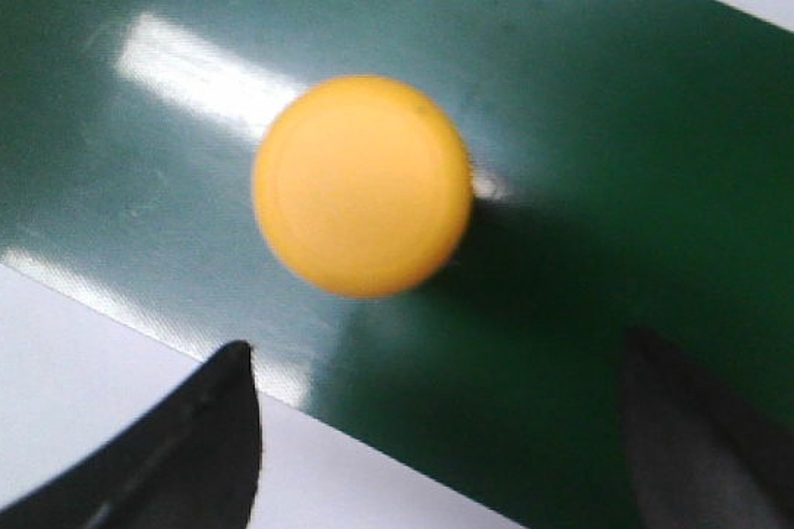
To center the yellow button at (361, 175) on the tool axis, the gripper moves 1.4 centimetres to the left and 3.5 centimetres up.
